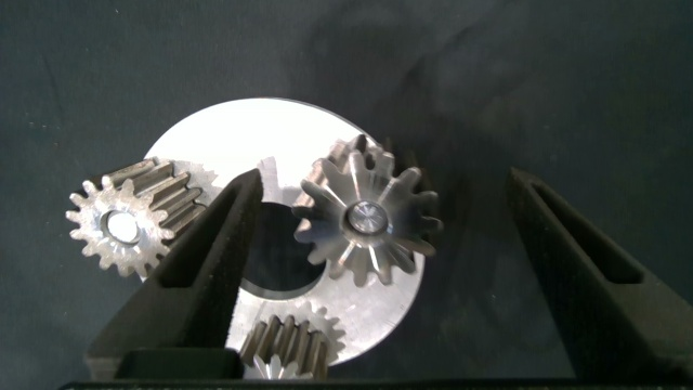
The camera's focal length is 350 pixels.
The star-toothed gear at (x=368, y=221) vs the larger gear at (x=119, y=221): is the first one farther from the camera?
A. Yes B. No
B
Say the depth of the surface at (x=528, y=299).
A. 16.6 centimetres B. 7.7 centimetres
A
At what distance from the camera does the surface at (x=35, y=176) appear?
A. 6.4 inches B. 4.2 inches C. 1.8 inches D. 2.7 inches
A
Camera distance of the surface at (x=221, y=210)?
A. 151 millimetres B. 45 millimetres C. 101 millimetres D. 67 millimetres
C
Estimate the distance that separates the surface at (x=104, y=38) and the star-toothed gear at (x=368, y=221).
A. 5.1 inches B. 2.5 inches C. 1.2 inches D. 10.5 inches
A
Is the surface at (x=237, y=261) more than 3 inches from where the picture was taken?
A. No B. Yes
B
